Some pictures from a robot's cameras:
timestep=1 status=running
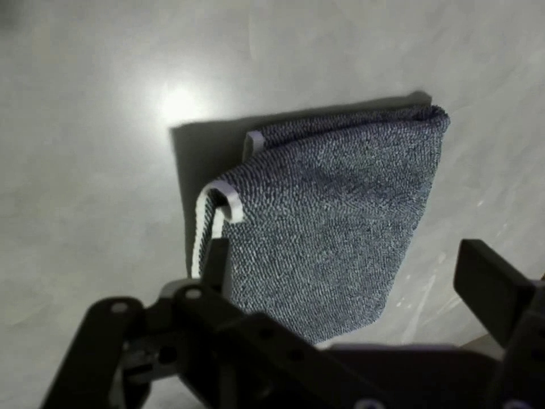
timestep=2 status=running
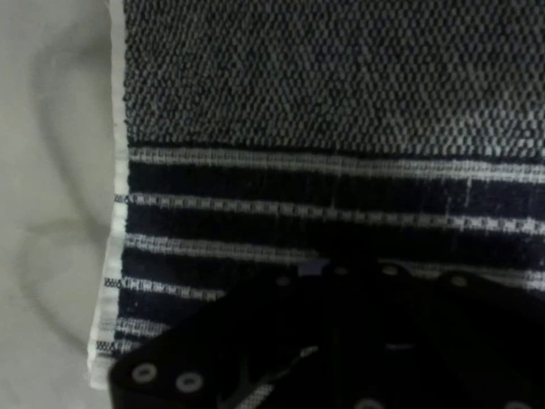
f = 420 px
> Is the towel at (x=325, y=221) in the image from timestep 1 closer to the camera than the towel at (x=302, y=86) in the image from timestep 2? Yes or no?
No
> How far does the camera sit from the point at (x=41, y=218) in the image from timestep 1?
26.6 cm
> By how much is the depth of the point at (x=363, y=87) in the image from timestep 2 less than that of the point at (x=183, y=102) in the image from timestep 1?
10.9 cm
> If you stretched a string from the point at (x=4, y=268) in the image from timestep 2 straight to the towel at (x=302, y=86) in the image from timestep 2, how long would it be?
17.9 cm
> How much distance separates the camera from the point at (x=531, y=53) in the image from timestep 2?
14.9 cm
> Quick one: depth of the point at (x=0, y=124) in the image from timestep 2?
21.0 cm
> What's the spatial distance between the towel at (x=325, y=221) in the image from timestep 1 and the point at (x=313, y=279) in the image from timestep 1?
6.6 cm
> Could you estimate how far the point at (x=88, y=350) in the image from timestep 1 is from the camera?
9.1 cm
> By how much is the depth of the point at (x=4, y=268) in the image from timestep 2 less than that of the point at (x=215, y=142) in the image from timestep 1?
7.8 cm
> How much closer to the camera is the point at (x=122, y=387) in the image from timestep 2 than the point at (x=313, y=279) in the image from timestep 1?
31.0 cm
